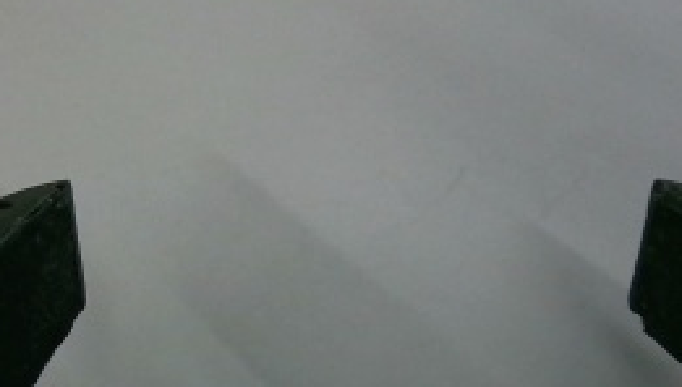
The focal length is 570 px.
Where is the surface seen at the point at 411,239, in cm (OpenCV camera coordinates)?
(1.4, 0.9, 12.0)

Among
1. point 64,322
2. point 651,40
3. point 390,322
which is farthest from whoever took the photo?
point 651,40

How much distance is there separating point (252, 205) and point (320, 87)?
0.109 feet

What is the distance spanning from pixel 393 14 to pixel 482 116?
3.6cm

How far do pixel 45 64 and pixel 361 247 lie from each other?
97 mm

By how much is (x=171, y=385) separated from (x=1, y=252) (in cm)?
5.5

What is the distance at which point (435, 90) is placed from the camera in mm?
134

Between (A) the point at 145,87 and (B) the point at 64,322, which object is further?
(A) the point at 145,87

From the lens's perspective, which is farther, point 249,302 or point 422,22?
point 422,22

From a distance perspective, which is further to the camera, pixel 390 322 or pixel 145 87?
pixel 145 87

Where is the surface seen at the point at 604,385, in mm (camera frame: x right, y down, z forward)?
(48, 35, 108)

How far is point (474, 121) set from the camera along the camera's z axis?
5.11 inches

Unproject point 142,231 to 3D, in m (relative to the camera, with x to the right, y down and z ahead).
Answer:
(-0.044, 0.008, 0.124)

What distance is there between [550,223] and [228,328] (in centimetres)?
6.9

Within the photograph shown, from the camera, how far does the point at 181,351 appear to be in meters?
0.11

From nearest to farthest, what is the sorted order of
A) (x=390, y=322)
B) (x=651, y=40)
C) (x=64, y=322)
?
(x=64, y=322) < (x=390, y=322) < (x=651, y=40)

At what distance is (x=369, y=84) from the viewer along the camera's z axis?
13.5 cm

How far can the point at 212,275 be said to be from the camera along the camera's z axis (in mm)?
120

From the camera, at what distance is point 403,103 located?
133 mm

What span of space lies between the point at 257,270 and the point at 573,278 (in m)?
0.06

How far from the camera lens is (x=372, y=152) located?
128 millimetres

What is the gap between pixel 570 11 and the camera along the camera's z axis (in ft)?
0.46

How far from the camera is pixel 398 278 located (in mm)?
117
